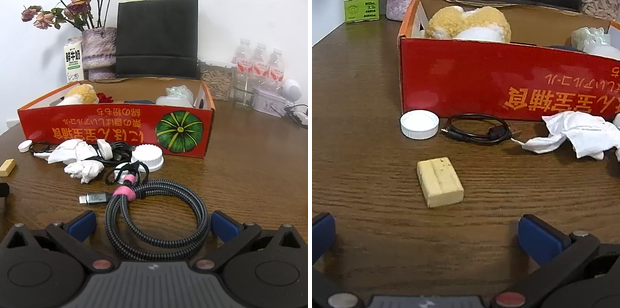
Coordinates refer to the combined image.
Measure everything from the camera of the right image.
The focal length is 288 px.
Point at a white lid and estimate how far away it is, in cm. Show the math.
Pixel: (419, 124)
Endpoints: (400, 125), (439, 125)
Apparent span = 439 - 400 = 39 px
Physical span ≈ 3.0 cm
Distance from the camera = focal length × physical span / apparent span = 288 × 3.0 / 39 = 22.2 cm
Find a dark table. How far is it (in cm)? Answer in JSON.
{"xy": [315, 136], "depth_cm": 22.8}
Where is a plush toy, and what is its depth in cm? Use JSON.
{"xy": [469, 24], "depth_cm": 27.9}
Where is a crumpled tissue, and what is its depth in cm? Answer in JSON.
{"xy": [580, 132], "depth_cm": 19.2}
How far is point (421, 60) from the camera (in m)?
0.211
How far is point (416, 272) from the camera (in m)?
0.137
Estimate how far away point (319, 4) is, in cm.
61.5
